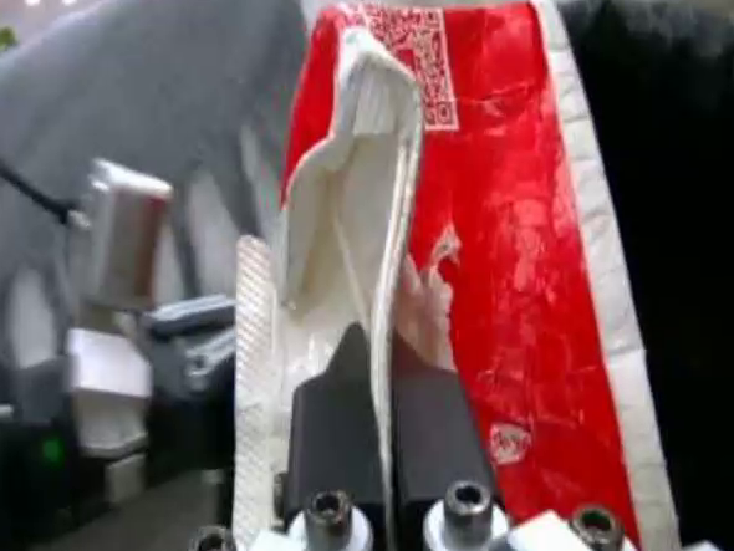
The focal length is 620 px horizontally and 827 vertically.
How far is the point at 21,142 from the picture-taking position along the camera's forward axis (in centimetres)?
51.6

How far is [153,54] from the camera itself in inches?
20.87

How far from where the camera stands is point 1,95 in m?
0.516

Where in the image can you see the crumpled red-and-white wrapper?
[489, 263]

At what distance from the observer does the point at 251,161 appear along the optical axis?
53.5 centimetres

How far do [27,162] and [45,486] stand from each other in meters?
0.355

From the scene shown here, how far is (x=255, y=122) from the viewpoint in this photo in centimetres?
53.3

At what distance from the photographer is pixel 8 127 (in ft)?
1.690

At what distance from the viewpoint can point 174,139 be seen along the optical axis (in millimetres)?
528

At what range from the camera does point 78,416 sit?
0.787 ft

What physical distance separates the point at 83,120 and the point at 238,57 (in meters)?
0.140

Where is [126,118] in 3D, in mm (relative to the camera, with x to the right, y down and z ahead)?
(-210, -102, 525)

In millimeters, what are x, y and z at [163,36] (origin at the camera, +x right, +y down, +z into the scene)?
(-179, -157, 532)
